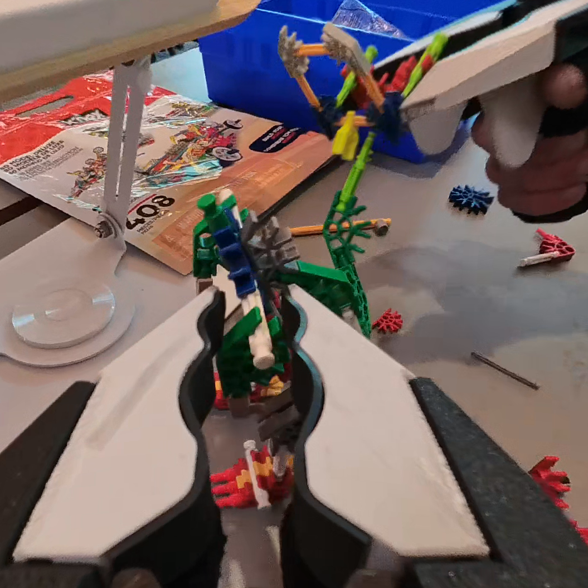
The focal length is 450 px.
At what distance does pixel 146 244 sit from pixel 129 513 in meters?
0.285

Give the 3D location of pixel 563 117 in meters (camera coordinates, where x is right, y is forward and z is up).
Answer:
(0.121, 0.224, 0.077)

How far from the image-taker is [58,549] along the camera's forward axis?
0.187 ft

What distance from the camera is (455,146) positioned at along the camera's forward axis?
0.503 metres

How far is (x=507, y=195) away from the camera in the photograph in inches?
11.57

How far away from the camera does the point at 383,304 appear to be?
0.316 meters

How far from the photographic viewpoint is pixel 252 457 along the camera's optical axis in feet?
0.626

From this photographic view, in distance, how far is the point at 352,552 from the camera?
6.4 centimetres

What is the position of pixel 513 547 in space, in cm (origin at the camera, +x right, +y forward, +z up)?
(3.1, 6.2, -3.6)

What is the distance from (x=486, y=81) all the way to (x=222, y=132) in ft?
1.063

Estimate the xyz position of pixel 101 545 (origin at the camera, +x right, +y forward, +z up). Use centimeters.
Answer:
(-2.7, 5.8, -3.6)

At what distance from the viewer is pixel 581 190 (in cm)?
27.3

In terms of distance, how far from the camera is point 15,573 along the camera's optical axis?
0.176 ft

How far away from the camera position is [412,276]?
0.341 m
